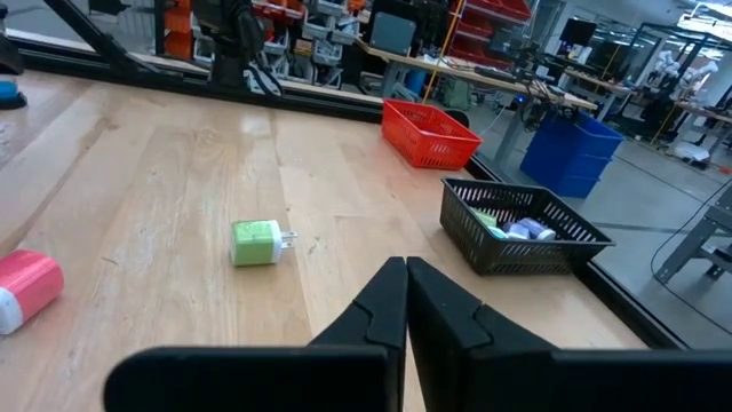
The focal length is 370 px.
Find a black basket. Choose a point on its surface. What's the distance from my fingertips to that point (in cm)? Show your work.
Where the fingertips would meet: pixel (405, 270), depth ≈ 10.9 cm
Black basket: pixel (507, 256), depth ≈ 34.3 cm
Ahead = object depth - fingertip depth = 34.3 - 10.9 = 23.4 cm
Right of the fingertips ≈ 11.7 cm
Down from the fingertips ≈ 2.7 cm
Total distance = √(ahead² + right² + down²) = √(23.4² + 11.7² + 2.7²) = 26.3 cm
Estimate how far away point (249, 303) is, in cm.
25.8
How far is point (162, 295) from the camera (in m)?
0.24
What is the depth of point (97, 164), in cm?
34.8
